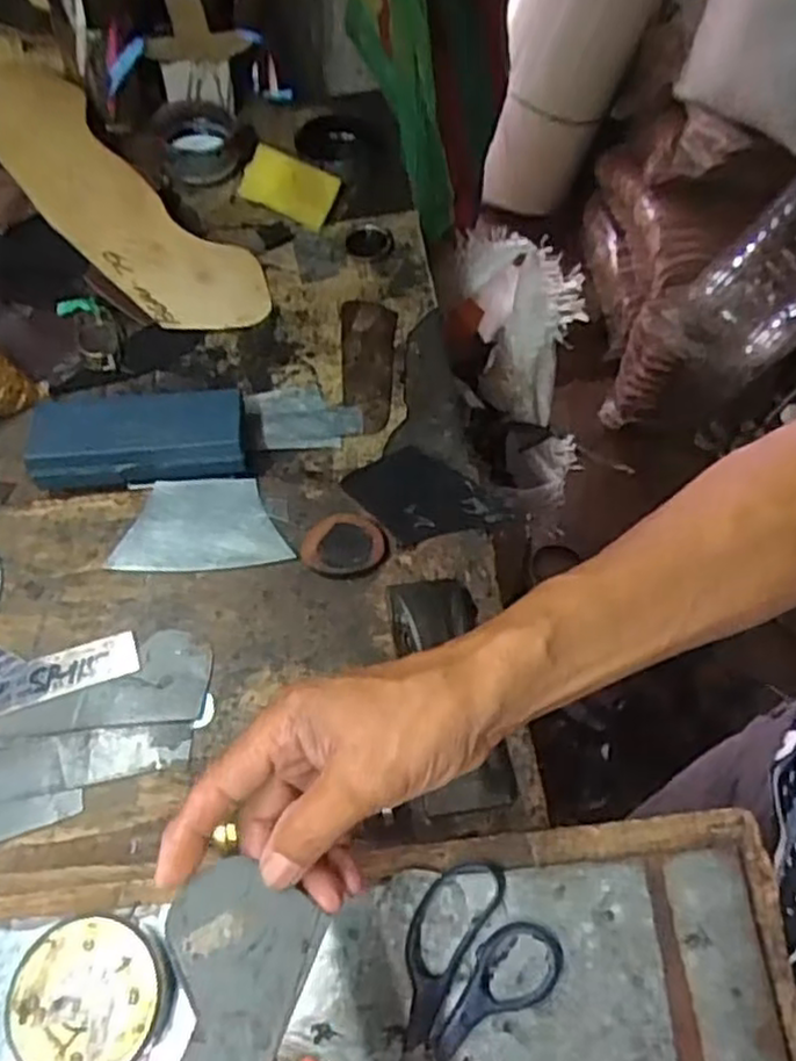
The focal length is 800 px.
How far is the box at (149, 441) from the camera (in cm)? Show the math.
Edges: (24, 446), (244, 435)
True size: about 16.4 cm
Size in the image = sqrt((244 - 24)^2 + (446 - 435)^2) = 220 px
Depth = focal length * true size / size in the image = 800 * 16.4 / 220 = 59.6 cm
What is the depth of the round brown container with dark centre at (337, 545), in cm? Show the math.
Edges: (300, 547), (387, 546)
True size: about 6.1 cm
Size in the image = sqrt((387 - 300)^2 + (547 - 546)^2) = 87 px
Depth = focal length * true size / size in the image = 800 * 6.1 / 87 = 56.1 cm
